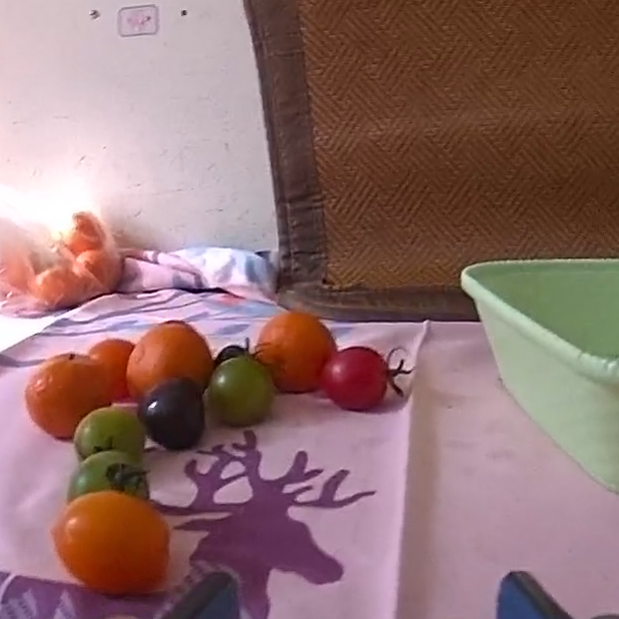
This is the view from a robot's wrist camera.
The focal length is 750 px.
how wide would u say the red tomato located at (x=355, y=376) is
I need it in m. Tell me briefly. The real-world width of the red tomato located at (x=355, y=376) is close to 0.030m.
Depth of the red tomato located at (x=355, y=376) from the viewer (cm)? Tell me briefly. From the viewpoint of this photo, the red tomato located at (x=355, y=376) is 32.0cm away.
